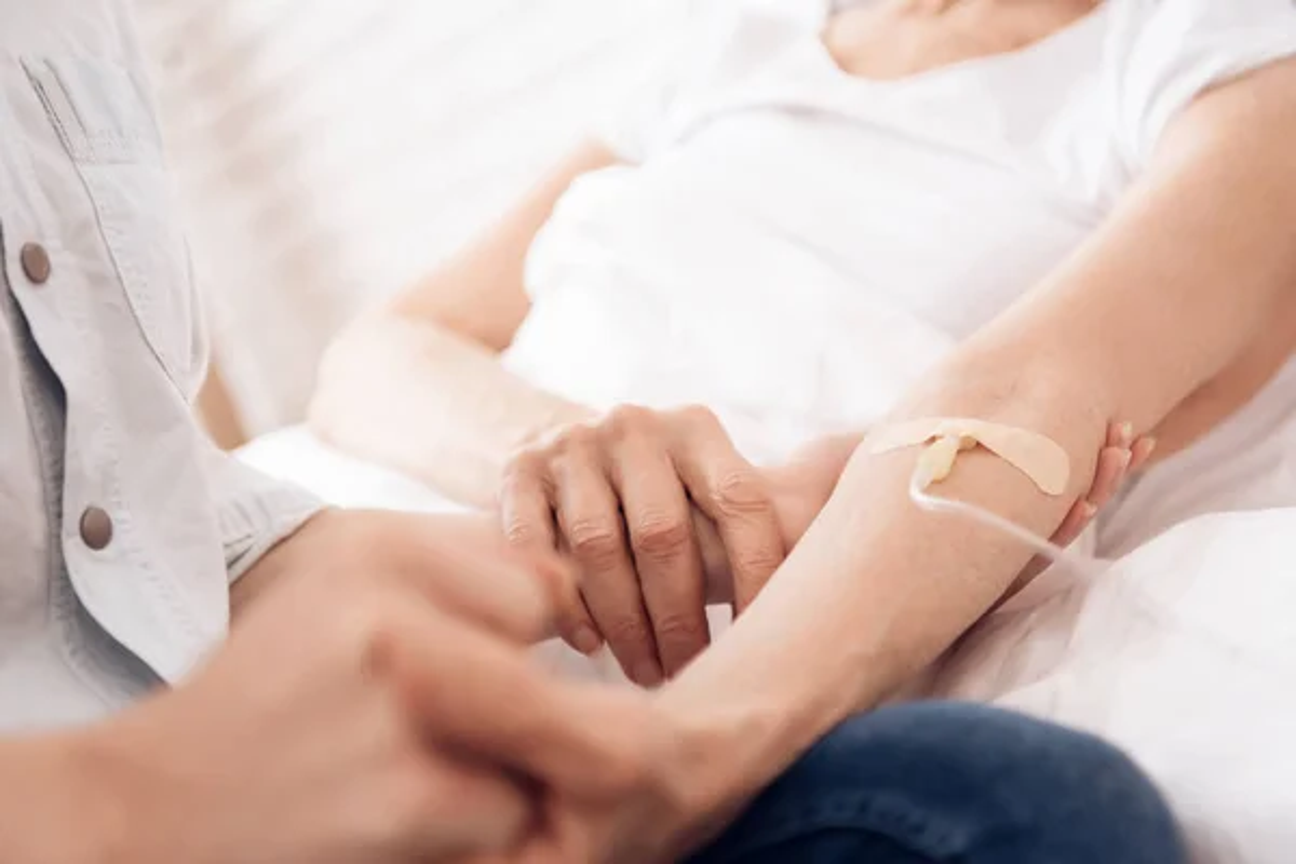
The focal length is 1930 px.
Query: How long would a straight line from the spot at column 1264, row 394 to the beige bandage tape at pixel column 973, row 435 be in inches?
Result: Roughly 8.4 inches.
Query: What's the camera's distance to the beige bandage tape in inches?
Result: Looks like 28.9 inches.
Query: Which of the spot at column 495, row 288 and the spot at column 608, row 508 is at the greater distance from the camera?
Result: Probably the spot at column 495, row 288.
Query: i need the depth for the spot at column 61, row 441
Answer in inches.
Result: 27.7 inches.
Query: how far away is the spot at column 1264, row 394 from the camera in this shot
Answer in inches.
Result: Approximately 34.6 inches.
